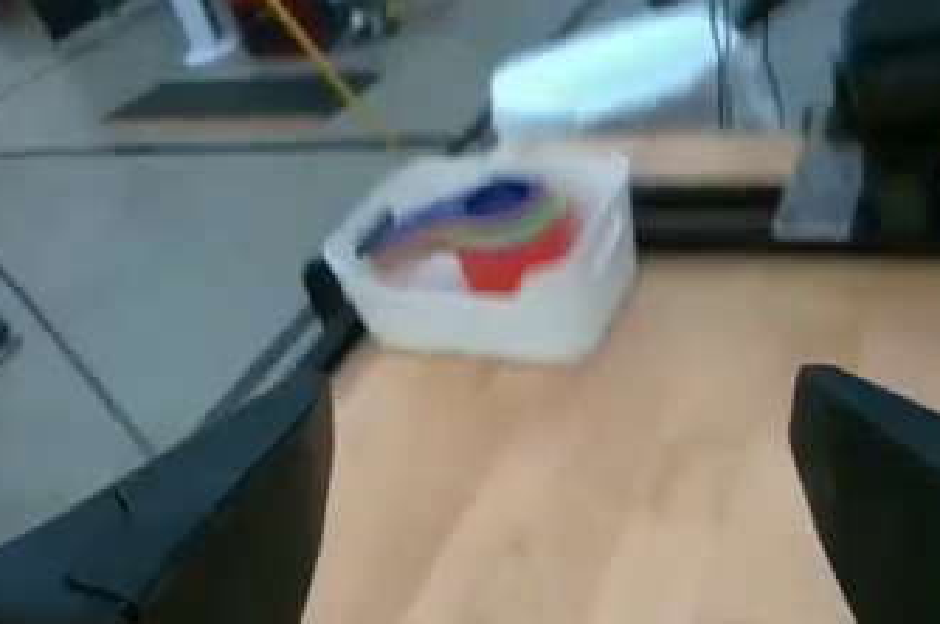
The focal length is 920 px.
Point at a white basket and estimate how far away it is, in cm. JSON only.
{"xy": [541, 324], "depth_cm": 57.7}
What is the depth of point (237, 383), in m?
2.188
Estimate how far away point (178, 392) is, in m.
2.227
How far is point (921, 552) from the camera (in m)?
0.080
